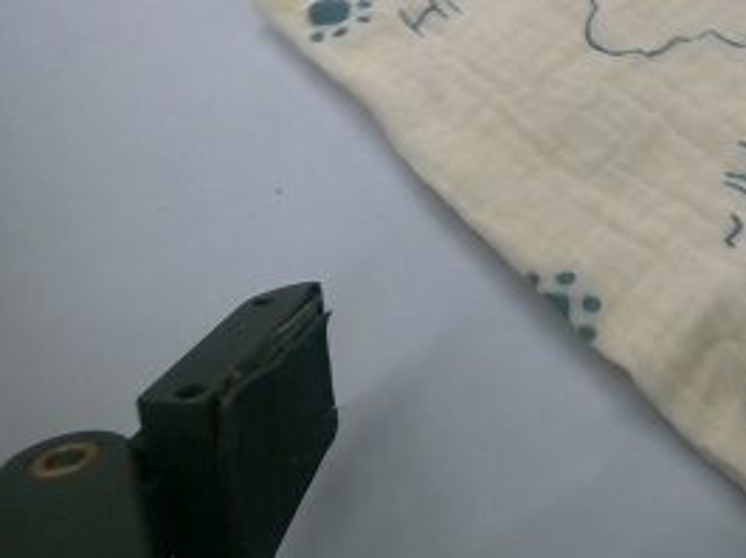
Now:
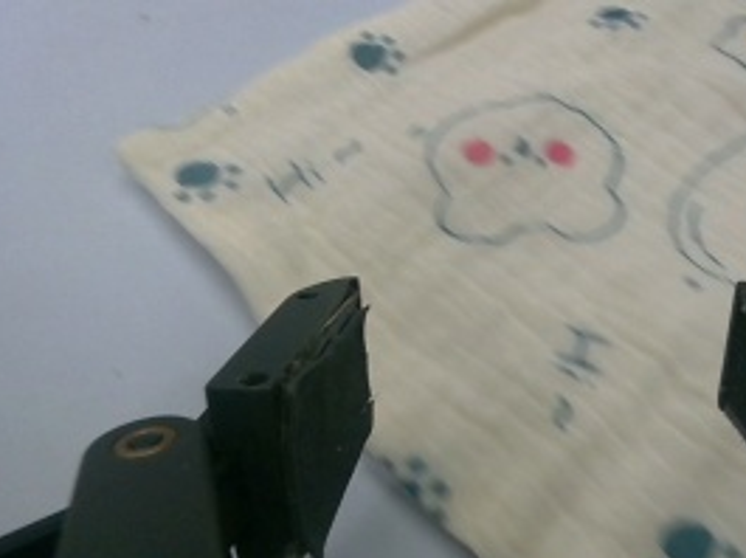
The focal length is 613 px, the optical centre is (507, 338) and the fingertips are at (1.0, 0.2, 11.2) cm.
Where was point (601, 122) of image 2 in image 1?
out of view
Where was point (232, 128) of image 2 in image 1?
out of view
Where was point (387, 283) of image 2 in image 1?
[530, 101]
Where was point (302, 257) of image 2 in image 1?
[440, 84]
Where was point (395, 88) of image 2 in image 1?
out of view
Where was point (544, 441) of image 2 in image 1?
[711, 257]
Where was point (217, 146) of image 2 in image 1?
out of view
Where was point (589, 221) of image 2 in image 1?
out of view
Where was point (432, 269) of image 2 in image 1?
[580, 85]
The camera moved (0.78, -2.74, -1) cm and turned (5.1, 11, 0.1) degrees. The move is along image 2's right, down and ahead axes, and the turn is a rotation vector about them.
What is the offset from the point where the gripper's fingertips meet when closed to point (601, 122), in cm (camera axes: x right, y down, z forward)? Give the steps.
Same point in image 1: out of view, so can't triangulate
Estimated depth ~ 17.9 cm
Right of the camera = (x - centre x) * depth / focal length = (601 - 507) * 17.9 / 613 = 2.7 cm
Down from the camera = (y - centre y) * depth / focal length = (122 - 338) * 17.9 / 613 = -6.3 cm
From the fingertips = (right, down, depth) - fingertips = (2.7, -6.3, 17.9) - (1.0, 0.2, 11.2) = (1.7, -6.5, 6.7) cm
Between the fingers? no
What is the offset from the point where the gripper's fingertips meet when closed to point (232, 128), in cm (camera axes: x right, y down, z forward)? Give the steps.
Same point in image 1: out of view, so can't triangulate
Estimated depth ~ 17.4 cm
Right of the camera = (x - centre x) * depth / focal length = (232 - 507) * 17.4 / 613 = -7.8 cm
Down from the camera = (y - centre y) * depth / focal length = (128 - 338) * 17.4 / 613 = -6.0 cm
From the fingertips = (right, down, depth) - fingertips = (-7.8, -6.0, 17.4) - (1.0, 0.2, 11.2) = (-8.8, -6.2, 6.2) cm
Between the fingers? no
